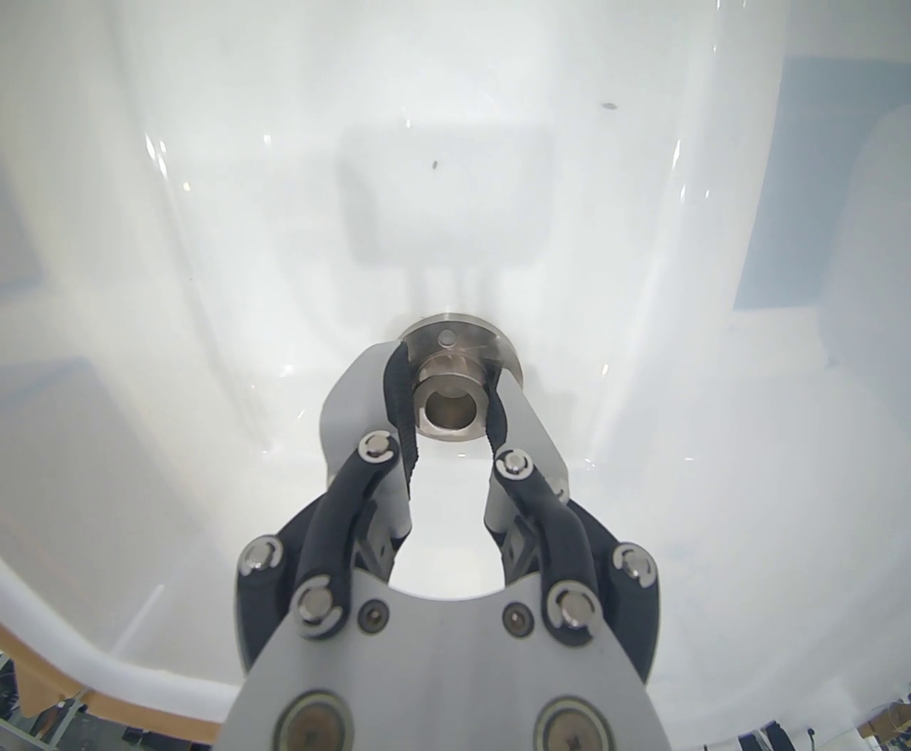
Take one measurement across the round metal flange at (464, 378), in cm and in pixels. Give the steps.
True size ≈ 4.9 cm
Endpoints: (453, 314), (476, 437)
Size in the image = √((476 − 453)² + (437 − 314)²) = 125 px
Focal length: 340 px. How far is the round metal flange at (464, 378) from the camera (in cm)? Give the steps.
Depth = focal length × true size ÷ size in the image = 340 × 4.9 ÷ 125 = 13.3 cm
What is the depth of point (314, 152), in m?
0.11
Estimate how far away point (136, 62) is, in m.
0.09
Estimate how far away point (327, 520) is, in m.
0.07
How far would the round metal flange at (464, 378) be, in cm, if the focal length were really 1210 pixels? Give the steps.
Depth = focal length × true size ÷ size in the image = 1210 × 4.9 ÷ 125 = 47.4 cm
